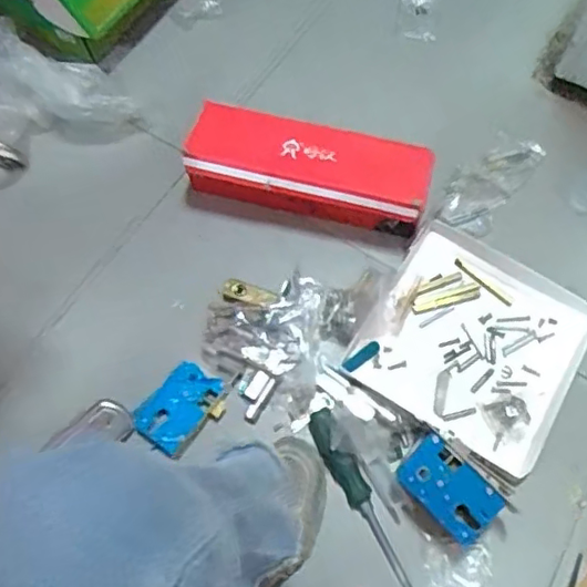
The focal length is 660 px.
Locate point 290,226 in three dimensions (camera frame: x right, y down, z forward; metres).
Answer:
(-0.003, -0.084, 0.808)

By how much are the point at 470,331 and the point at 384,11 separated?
21.37 inches

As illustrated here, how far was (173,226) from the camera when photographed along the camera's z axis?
0.83 metres

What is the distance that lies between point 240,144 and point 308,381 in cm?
28.6

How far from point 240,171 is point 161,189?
0.14 metres

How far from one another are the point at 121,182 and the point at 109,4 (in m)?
0.23

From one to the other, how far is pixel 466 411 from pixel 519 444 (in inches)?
2.50

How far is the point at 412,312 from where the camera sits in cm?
75.9

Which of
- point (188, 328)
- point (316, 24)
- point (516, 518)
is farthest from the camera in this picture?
point (316, 24)

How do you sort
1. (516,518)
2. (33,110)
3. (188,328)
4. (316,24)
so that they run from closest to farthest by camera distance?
1. (516,518)
2. (188,328)
3. (33,110)
4. (316,24)

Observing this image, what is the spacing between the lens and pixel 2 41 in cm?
80.7

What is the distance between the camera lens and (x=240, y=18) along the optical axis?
931mm

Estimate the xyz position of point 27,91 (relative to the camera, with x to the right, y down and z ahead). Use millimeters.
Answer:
(-341, -261, 841)

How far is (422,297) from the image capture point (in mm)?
765

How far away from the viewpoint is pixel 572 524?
676 millimetres

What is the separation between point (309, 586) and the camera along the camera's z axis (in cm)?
66.2

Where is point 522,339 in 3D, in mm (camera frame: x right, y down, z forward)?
(265, 52, 753)

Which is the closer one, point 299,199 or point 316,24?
point 299,199

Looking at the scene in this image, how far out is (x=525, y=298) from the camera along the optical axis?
0.77 metres

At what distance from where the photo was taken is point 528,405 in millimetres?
718

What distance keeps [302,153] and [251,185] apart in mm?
72

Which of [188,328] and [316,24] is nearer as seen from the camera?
[188,328]

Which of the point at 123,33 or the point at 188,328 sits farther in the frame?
the point at 123,33
